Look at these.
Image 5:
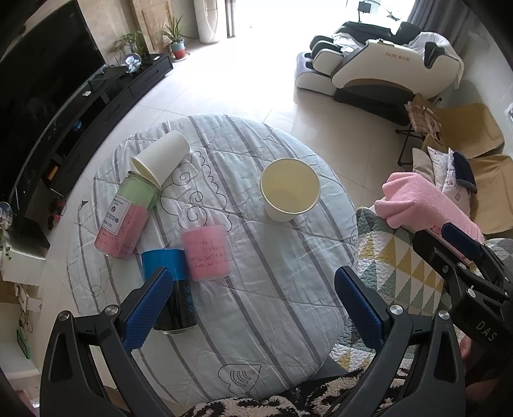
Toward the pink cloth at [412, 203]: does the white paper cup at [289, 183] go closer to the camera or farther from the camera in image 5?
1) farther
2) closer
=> 1
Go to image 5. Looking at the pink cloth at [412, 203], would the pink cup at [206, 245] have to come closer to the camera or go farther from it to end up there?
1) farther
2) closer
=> 1
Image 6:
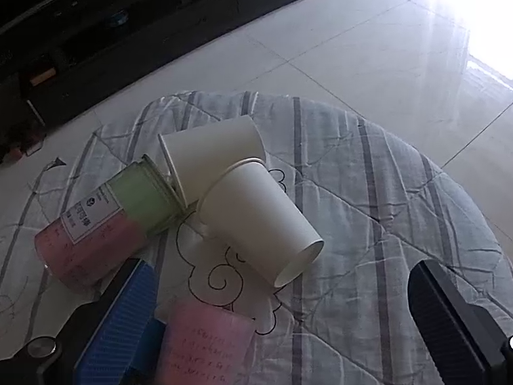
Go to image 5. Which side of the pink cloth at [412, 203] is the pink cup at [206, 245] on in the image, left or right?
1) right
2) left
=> 2
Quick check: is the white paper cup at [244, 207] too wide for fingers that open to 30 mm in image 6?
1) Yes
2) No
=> 1
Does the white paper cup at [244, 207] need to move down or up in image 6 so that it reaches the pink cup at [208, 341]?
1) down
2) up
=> 1
